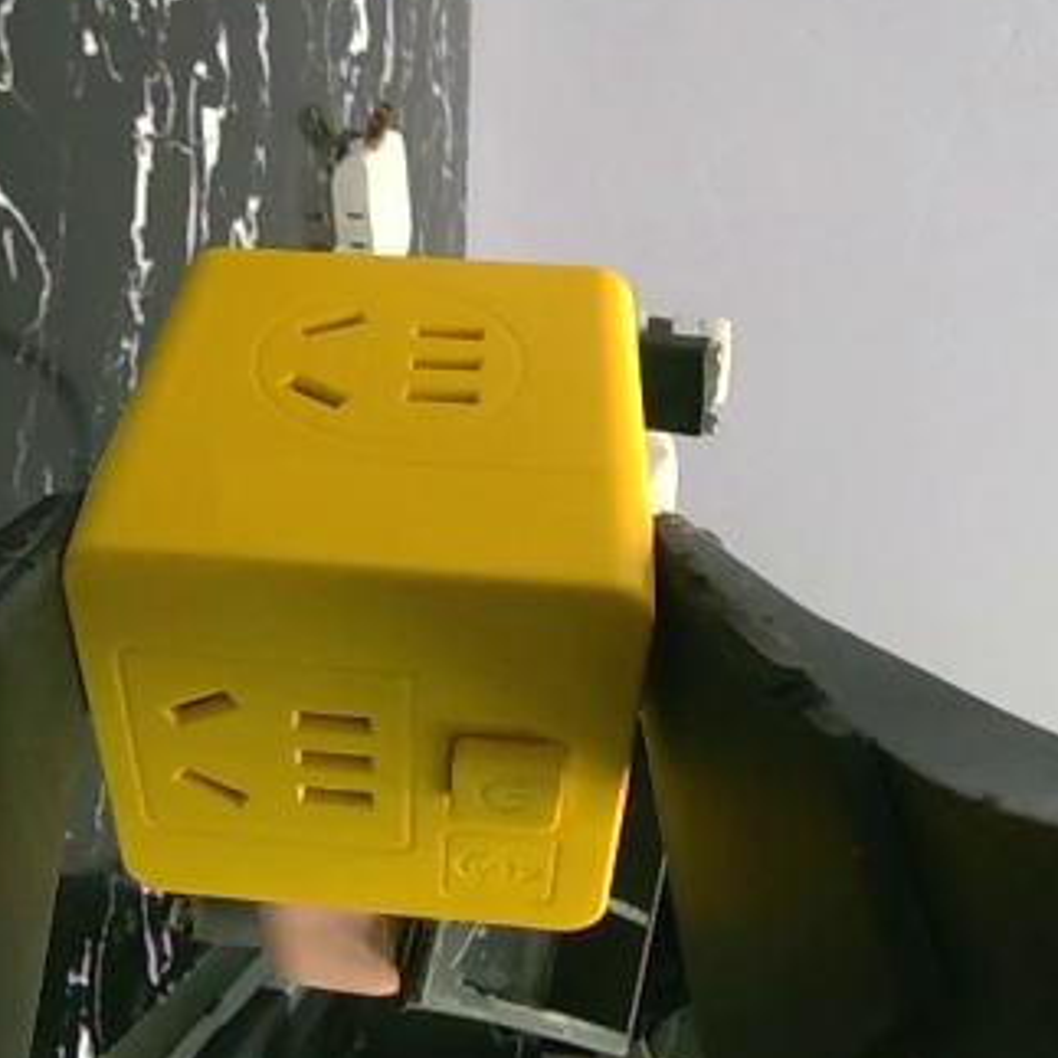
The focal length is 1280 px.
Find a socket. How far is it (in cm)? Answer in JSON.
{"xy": [365, 568], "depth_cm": 11.9}
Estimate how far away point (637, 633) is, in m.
0.119
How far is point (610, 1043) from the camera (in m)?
0.225
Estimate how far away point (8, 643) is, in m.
0.108
